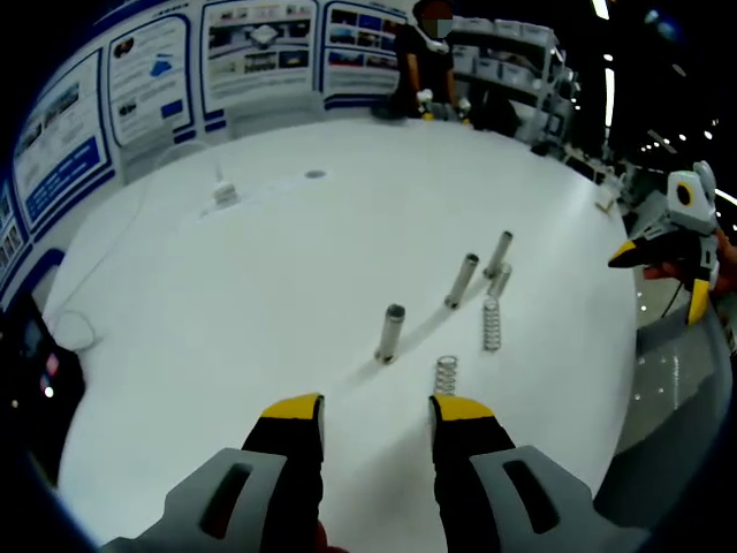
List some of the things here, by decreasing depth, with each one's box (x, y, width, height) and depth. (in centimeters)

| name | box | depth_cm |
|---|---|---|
| metal cylinder | [484, 230, 28, 49] | 24.2 |
| metal cylinder | [488, 263, 23, 35] | 23.5 |
| metal spring | [483, 296, 18, 55] | 19.8 |
| metal cylinder | [445, 253, 34, 56] | 18.0 |
| metal spring | [434, 356, 24, 39] | 17.6 |
| metal cylinder | [374, 304, 31, 60] | 13.8 |

